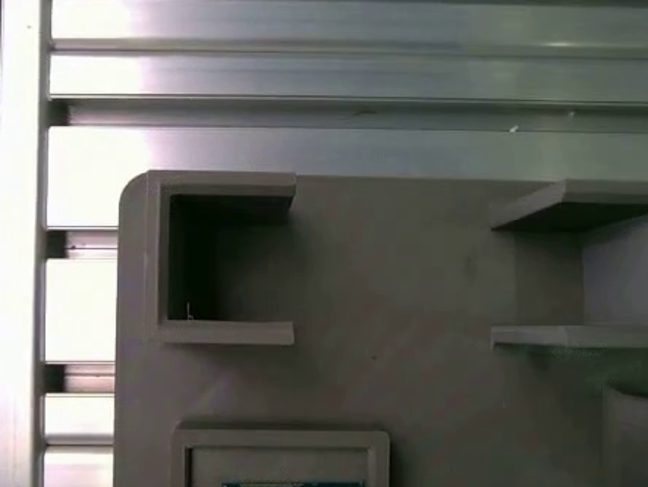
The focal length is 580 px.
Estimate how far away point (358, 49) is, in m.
0.178
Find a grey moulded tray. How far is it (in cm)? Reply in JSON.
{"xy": [623, 286], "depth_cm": 15.0}
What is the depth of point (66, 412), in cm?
17.1
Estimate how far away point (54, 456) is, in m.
0.170
